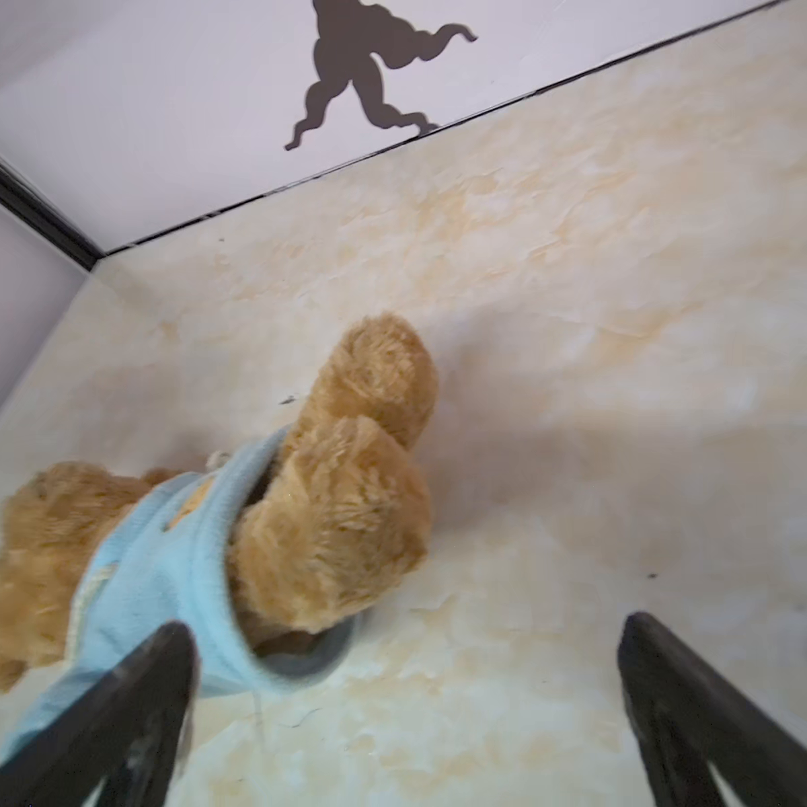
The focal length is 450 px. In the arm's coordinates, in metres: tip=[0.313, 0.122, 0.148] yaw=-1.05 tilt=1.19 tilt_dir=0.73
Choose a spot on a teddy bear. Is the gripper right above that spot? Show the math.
Teddy bear: at (268, 545)
Spot straight below the gripper: (546, 701)
Offset right in the image ~ -0.066 m
Offset up in the image ~ 0.039 m
Image right, in the arm's axes = (cos(yaw), sin(yaw)) = (cos(-1.05), sin(-1.05)) = (0.498, -0.867)
Image up, in the arm's axes = (-sin(yaw), cos(yaw)) = (0.867, 0.498)
Move = offset right * image right + offset up * image up = -0.066 * (0.498, -0.867) + 0.039 * (0.867, 0.498) = (0.001, 0.077) m
New position = tip + move = (0.313, 0.122) + (0.001, 0.077) = (0.314, 0.199) m
Length of the move = sqrt(0.001**2 + 0.077**2) = 0.077 m
Lined up (within 0.02 m)? 0.077 >= 0.02, so no
